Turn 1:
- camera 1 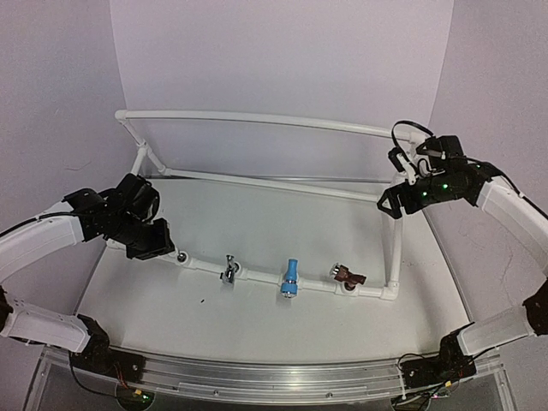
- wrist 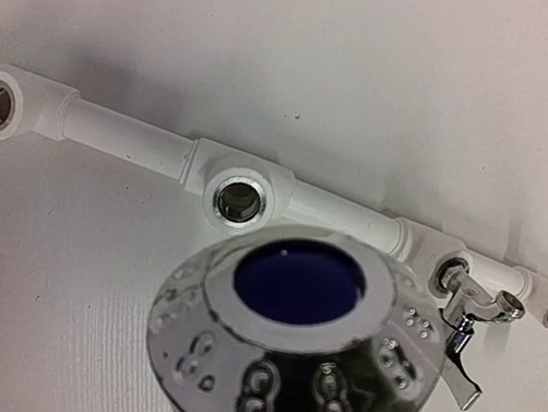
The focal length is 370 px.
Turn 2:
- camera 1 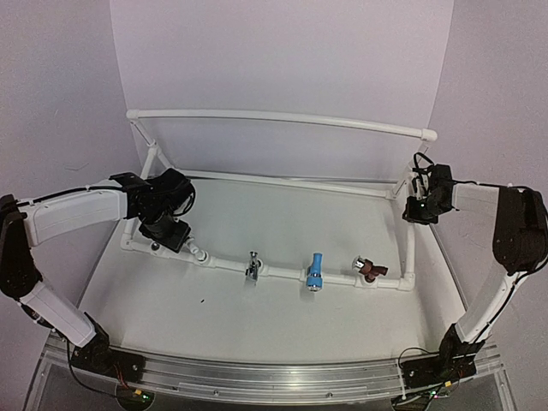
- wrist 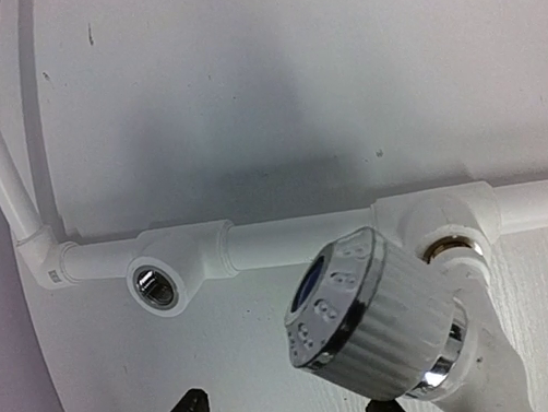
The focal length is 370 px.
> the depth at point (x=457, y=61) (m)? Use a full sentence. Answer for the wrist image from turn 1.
Relative to the camera, point (x=457, y=61) sits at a depth of 0.304 metres.
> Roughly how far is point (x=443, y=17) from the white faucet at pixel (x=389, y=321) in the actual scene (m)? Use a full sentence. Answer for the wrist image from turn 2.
In the real scene, point (x=443, y=17) and the white faucet at pixel (x=389, y=321) are separated by 0.206 metres, point to point.
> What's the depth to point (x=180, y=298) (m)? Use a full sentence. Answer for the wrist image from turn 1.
In camera coordinates, point (x=180, y=298) has a depth of 0.065 metres.
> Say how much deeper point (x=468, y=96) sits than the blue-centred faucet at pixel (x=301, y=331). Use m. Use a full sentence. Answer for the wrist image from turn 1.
Subtracting the depth of the blue-centred faucet at pixel (x=301, y=331) from that of point (x=468, y=96) gives 0.250 metres.
